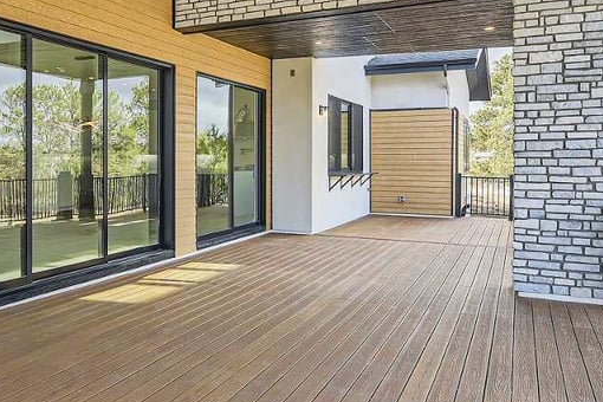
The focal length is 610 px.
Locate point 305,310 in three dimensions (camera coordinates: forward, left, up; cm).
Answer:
(509, 1, -86)

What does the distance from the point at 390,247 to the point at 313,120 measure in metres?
2.41

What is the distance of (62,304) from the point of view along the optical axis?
4834 mm

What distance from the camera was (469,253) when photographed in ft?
27.4

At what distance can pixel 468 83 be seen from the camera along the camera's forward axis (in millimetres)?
14959

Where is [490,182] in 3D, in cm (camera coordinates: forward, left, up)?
(1558, -438, 52)

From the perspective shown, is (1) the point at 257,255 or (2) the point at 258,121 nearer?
(1) the point at 257,255

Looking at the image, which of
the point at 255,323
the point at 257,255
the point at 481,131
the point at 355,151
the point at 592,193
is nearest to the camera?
the point at 255,323

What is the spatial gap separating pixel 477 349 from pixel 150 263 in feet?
11.8

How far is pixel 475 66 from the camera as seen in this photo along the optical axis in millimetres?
11982

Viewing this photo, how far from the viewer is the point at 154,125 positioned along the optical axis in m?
6.69

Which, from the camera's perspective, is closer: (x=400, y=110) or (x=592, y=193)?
(x=592, y=193)

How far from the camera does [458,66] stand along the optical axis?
11.1m

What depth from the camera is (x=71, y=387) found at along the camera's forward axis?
3214 millimetres

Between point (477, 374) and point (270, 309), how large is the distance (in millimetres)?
1769

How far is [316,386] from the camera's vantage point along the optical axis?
3.48 m

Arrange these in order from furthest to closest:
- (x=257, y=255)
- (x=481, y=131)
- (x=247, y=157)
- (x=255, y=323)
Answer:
(x=481, y=131), (x=247, y=157), (x=257, y=255), (x=255, y=323)

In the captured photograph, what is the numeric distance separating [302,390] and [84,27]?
370 cm

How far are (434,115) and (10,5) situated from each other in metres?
9.99

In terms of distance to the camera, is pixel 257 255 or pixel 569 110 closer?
pixel 569 110

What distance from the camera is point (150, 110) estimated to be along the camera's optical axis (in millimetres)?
6604

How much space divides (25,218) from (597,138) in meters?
4.84

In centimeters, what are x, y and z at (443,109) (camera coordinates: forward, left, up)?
(1297, -281, 193)
